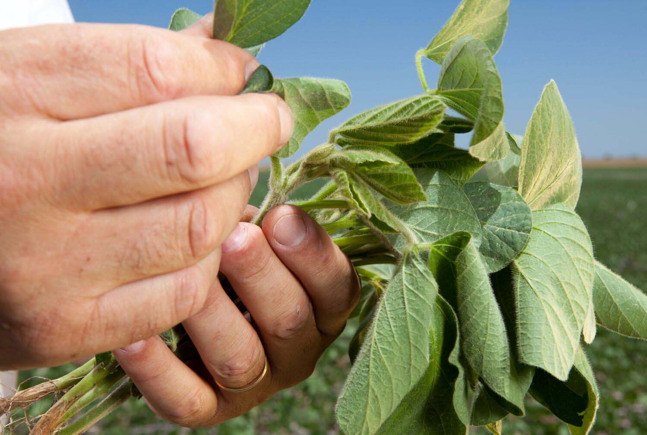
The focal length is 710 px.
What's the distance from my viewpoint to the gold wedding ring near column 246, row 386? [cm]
about 28.3cm
